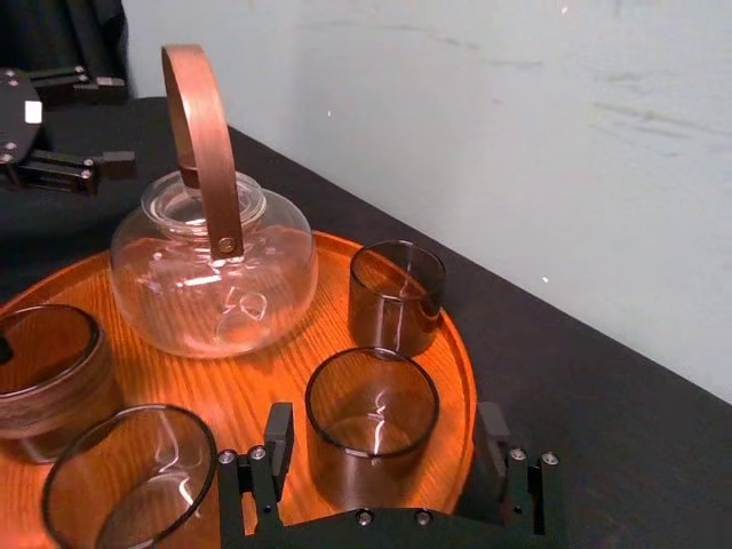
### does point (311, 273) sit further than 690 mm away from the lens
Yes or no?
no

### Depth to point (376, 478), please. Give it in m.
~0.203 m

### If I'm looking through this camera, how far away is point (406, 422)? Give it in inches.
~10.0 in

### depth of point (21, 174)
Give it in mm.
~273 mm

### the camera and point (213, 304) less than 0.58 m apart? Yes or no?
yes

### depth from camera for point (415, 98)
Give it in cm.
~41.6 cm

